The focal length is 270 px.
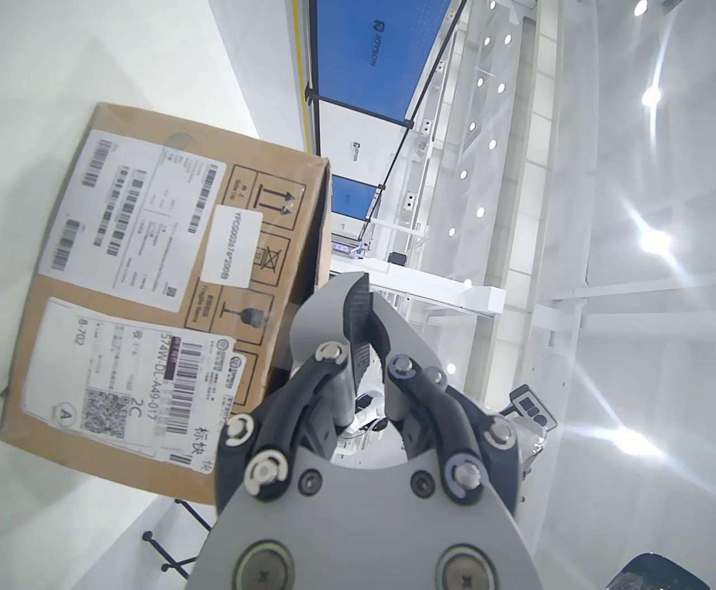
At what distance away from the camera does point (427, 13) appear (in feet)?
5.668

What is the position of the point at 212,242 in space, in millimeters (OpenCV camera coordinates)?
(-92, -32, 159)

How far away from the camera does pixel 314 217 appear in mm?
177

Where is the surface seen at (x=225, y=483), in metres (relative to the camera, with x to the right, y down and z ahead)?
(-0.033, 0.044, 0.061)

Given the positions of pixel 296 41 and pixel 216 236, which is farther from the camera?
pixel 296 41

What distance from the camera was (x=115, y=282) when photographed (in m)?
0.146

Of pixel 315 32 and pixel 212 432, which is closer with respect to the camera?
pixel 212 432

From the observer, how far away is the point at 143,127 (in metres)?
0.162

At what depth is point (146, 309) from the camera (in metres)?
0.148

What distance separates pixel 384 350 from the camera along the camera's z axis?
0.104m

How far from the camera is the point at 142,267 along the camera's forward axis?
0.150 m

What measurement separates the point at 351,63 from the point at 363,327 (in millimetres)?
2939

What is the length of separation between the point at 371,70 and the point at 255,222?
284.7 centimetres

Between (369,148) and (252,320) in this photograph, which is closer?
(252,320)

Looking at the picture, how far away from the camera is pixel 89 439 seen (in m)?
0.139

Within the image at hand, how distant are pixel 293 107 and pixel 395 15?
3.543 ft

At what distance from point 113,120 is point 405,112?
3.043 meters

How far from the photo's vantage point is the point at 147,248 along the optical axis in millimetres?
152

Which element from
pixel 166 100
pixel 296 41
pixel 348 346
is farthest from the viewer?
pixel 296 41

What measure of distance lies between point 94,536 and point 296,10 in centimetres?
277.0

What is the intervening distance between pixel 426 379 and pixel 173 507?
8.533 feet

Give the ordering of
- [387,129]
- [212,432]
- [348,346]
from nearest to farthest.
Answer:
[348,346] → [212,432] → [387,129]

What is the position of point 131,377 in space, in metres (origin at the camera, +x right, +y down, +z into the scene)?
(-0.131, 0.046, 0.142)
